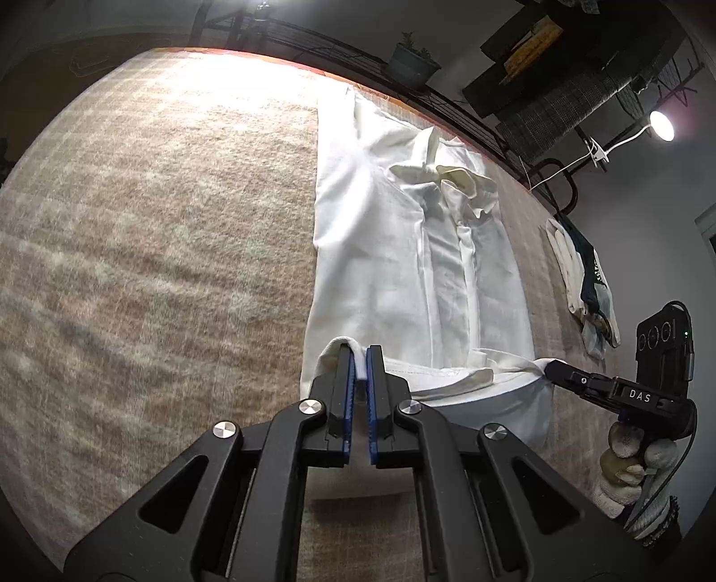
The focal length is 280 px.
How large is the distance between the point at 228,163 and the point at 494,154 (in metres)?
0.936

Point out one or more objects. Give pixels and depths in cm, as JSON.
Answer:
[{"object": "white collared shirt", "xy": [403, 251], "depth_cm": 20.5}, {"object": "plant pot", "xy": [414, 63], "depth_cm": 59.0}, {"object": "beige checked blanket", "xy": [157, 269], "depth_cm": 12.9}]

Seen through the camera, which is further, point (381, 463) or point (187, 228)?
point (187, 228)

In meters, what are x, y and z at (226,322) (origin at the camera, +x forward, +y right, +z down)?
(0.138, -0.073, 0.021)

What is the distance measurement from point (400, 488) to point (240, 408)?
10.8 cm

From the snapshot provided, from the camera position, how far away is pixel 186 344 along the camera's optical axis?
12.3cm

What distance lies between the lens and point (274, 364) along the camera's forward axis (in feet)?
0.460

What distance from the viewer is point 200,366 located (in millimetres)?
122

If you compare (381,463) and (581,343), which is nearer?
(381,463)

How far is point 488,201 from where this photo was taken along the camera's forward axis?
0.877ft

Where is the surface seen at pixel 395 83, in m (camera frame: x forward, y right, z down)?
(0.650, 0.107, -0.589)

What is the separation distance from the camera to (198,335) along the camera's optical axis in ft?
0.419

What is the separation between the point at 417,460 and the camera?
0.251 ft

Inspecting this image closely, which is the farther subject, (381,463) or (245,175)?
(245,175)

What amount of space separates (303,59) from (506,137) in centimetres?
60.5

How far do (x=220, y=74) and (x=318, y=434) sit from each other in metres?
0.364

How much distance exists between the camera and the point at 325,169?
211 mm

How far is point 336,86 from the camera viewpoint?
0.988 feet
